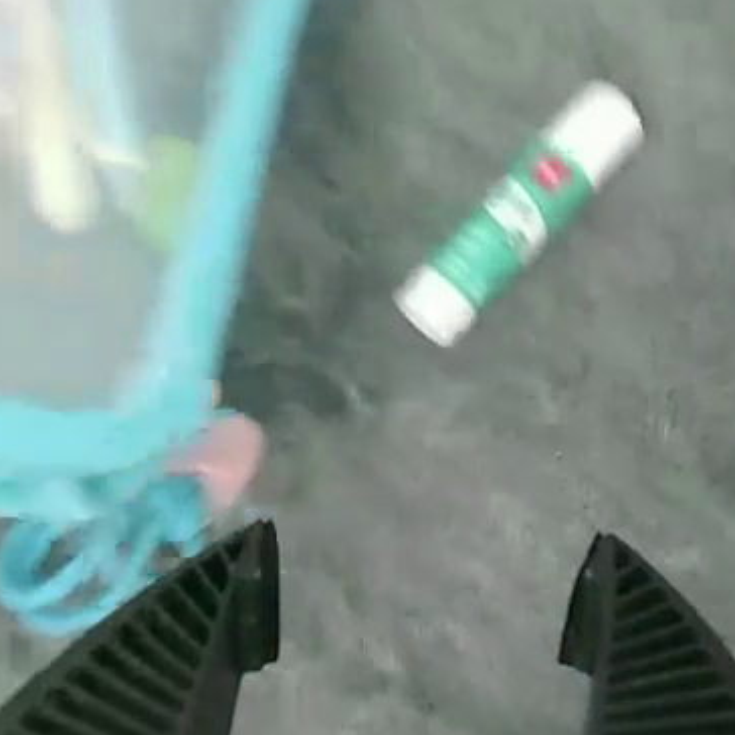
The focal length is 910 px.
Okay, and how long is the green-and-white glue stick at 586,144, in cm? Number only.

9.6

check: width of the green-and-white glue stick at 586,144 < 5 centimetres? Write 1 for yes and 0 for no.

1

